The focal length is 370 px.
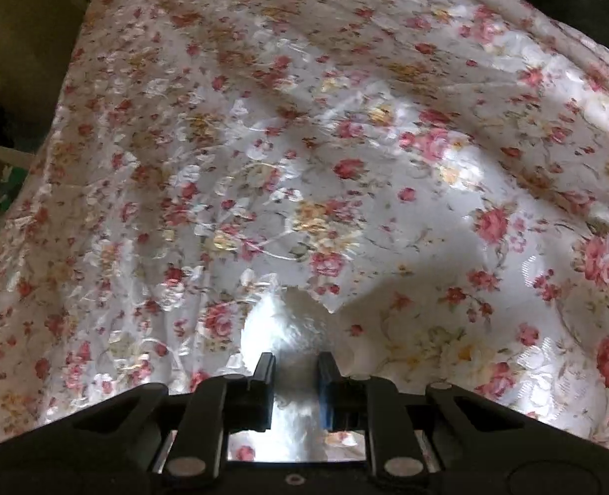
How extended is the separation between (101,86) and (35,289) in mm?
353

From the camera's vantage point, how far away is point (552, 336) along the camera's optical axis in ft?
0.481

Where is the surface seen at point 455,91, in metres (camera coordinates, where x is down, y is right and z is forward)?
(-0.143, 0.137, 0.296)

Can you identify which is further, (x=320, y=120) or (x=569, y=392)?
(x=320, y=120)

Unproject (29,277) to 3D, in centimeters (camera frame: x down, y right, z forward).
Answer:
(3.1, -33.9, 36.5)

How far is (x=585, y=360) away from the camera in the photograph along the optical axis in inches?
5.20

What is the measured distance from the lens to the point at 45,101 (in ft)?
2.697

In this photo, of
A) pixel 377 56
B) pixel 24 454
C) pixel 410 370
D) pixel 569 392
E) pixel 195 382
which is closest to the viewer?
pixel 24 454

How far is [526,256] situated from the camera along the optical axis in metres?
0.170

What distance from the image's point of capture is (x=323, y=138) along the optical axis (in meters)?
0.322

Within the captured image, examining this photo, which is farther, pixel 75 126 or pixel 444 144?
pixel 75 126

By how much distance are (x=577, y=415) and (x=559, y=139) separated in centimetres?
19.8

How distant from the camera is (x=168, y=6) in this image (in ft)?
1.698

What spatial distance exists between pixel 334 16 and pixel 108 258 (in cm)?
40.0

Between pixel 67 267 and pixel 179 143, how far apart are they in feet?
0.685

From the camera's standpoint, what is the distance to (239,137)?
1.208 ft

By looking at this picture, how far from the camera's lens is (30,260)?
1.225ft
